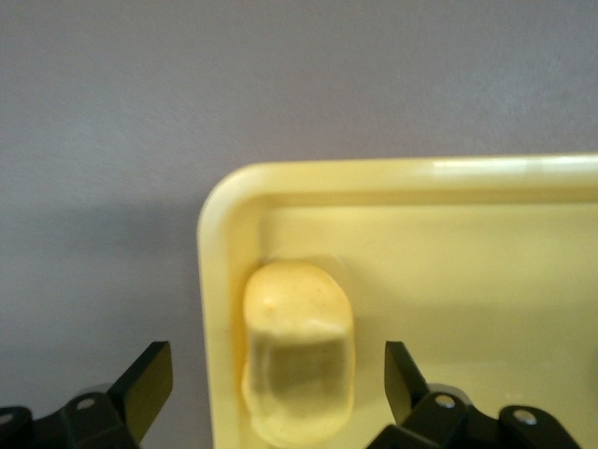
Q1. Does the potato at (x=300, y=351) sit beyond the 10 centimeters mark from the camera? Yes or no?
A1. yes

Q2. Tell me how far into the scene pixel (x=229, y=434) sits, measured from the camera.
A2. 21.4 centimeters

Q3. whether pixel (x=144, y=254) is farther from the viewer than pixel (x=525, y=60)
Yes or no?
A3. yes

Q4. Find the depth of pixel (x=424, y=328).
A4. 20.1 centimeters

Q5. At what distance from the camera does pixel (x=562, y=418) appear?
A5. 19.9 centimeters

Q6. how far away is pixel (x=192, y=197) from the camera in this shot
A6. 21.2 centimeters

Q7. Find the real distance, not the image one, between pixel (x=424, y=328) and the potato at (x=300, y=351).
A7. 7.3 centimeters

